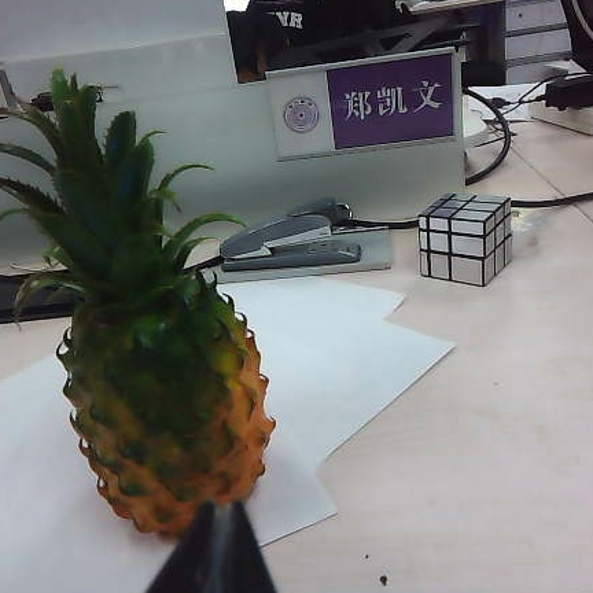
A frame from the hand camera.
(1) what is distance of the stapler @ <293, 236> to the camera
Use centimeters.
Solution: approximately 58.8 centimeters
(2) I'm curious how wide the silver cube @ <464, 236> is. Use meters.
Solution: approximately 0.078 meters
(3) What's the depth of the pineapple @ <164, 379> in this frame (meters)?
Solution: approximately 0.273 meters
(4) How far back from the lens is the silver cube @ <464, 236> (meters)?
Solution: approximately 0.498 meters
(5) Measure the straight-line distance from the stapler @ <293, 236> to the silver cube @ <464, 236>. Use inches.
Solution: approximately 6.4 inches
